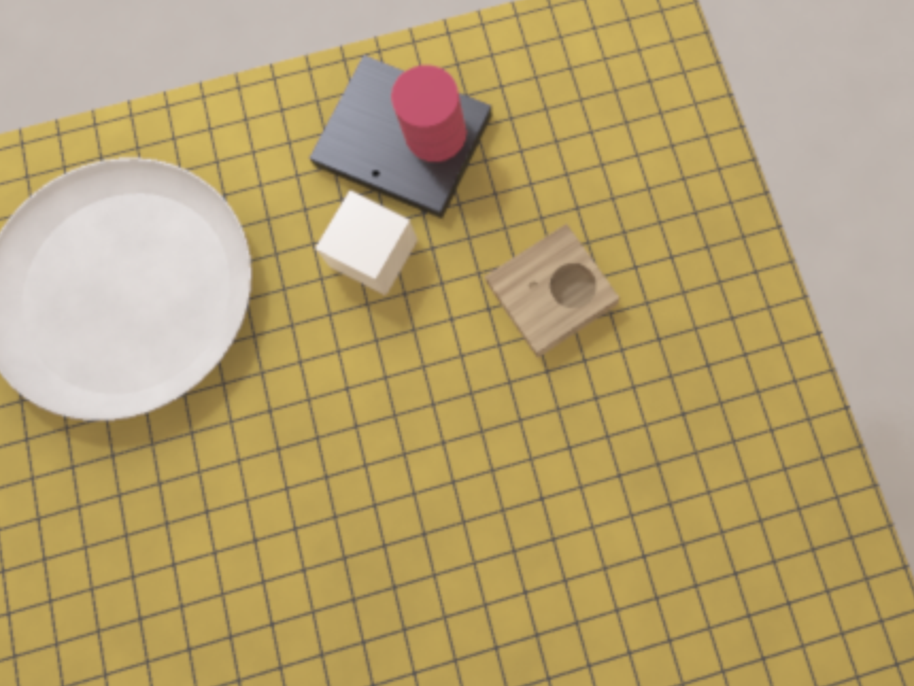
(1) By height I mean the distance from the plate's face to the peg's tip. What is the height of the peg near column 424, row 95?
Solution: 6.4 centimetres
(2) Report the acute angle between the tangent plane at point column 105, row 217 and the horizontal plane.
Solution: 0°
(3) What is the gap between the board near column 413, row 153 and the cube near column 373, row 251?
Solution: 1.8 centimetres
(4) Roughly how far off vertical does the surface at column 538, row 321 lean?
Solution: 90°
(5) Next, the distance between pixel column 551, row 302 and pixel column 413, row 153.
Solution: 14.9 centimetres
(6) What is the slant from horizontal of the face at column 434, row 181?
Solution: 0°
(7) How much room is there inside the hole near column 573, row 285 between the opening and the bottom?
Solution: 1.8 centimetres
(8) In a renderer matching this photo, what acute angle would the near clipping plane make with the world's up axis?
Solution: 78°
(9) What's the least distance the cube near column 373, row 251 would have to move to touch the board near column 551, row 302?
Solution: 5.9 centimetres
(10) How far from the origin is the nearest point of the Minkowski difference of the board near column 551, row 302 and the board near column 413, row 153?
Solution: 5.8 centimetres
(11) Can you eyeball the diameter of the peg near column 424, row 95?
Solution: 4.5 centimetres
